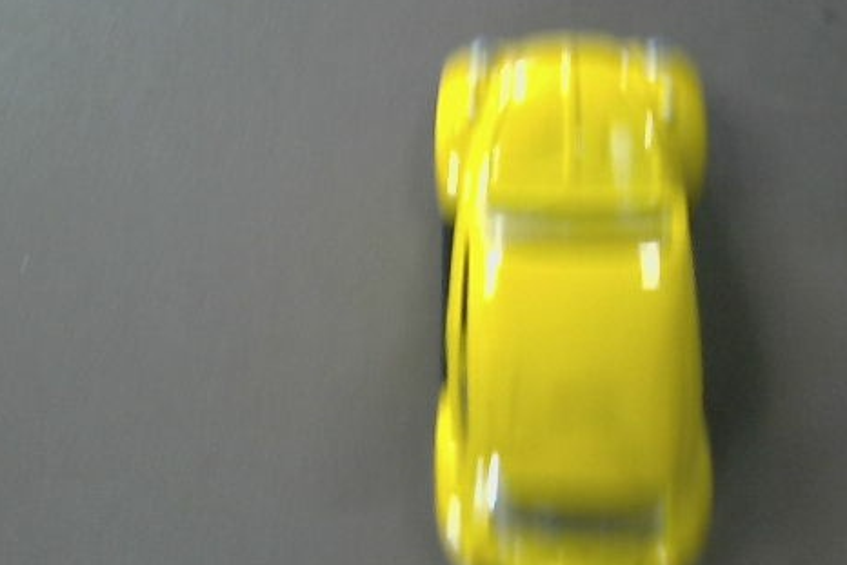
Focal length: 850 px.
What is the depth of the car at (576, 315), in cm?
13.9
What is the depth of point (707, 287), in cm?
16.5
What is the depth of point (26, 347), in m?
0.177
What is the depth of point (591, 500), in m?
0.132
